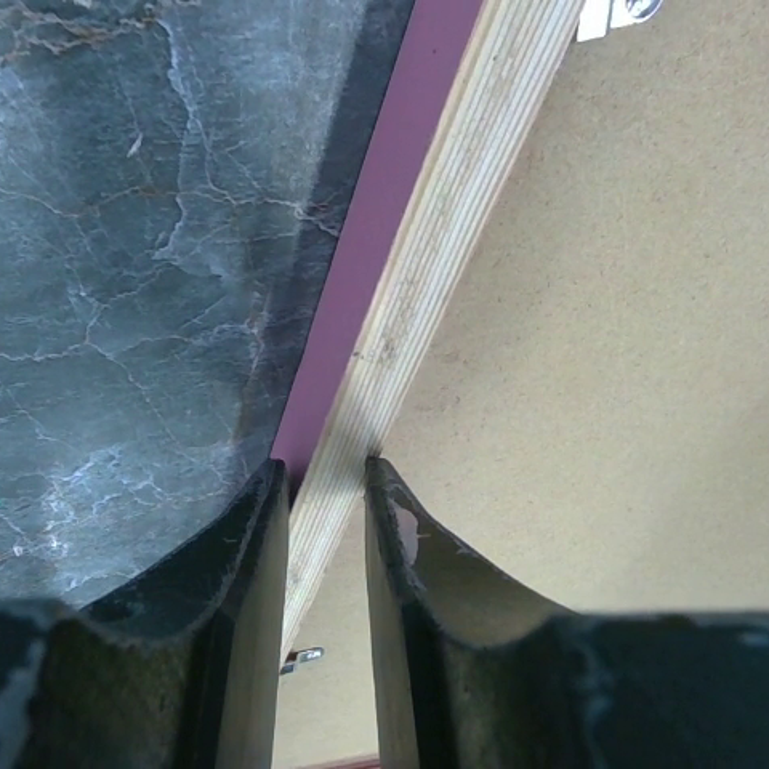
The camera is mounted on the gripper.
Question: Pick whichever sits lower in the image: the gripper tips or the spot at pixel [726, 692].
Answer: the spot at pixel [726, 692]

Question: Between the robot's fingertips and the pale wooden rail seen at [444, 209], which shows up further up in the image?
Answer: the pale wooden rail seen at [444, 209]

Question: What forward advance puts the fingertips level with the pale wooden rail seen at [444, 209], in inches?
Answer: 0.6

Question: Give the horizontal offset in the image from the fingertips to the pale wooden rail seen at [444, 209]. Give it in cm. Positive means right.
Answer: 2.1

